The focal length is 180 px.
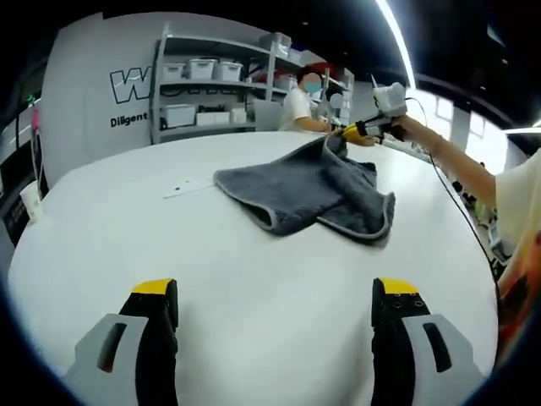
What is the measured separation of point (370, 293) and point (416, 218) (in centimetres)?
24.6

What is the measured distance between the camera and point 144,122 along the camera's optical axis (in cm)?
169.4

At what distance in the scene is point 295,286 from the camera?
0.504 feet

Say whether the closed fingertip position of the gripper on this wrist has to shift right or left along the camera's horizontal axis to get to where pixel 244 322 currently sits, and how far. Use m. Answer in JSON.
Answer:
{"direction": "left", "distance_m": 0.020}

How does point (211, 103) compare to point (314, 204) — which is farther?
point (211, 103)

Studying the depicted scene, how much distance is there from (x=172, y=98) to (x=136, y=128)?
63.9cm

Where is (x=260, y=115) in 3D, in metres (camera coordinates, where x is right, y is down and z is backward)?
(-0.126, -0.822, -1.548)

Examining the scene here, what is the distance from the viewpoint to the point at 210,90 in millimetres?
2175

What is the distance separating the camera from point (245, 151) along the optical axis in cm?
59.0

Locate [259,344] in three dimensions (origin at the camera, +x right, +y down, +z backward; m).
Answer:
(-0.011, 0.104, -0.101)

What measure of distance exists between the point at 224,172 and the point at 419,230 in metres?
0.399

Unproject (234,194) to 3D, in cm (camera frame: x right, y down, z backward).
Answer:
(-6.3, -1.2, -28.0)

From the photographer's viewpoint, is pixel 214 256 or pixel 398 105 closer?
pixel 214 256

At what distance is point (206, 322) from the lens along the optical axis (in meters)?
0.111

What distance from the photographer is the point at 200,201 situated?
10.75 inches

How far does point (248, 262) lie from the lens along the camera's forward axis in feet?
0.576

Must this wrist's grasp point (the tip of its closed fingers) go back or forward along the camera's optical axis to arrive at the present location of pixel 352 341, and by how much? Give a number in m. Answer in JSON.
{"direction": "back", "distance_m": 0.023}

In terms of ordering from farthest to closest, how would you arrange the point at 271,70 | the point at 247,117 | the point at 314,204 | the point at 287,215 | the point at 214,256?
the point at 247,117 > the point at 271,70 > the point at 314,204 > the point at 287,215 > the point at 214,256

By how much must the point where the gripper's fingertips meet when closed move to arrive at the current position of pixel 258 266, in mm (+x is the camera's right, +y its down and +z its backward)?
(-13, 13, -48)

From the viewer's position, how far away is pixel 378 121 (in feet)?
1.138

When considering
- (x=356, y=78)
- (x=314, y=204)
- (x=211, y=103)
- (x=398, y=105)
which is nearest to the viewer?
(x=314, y=204)

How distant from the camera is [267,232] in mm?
223

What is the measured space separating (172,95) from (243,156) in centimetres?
223.3

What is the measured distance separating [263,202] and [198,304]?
154 mm

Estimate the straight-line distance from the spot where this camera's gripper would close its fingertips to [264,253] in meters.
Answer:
0.066

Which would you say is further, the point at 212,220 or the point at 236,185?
the point at 236,185

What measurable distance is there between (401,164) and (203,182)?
0.970 meters
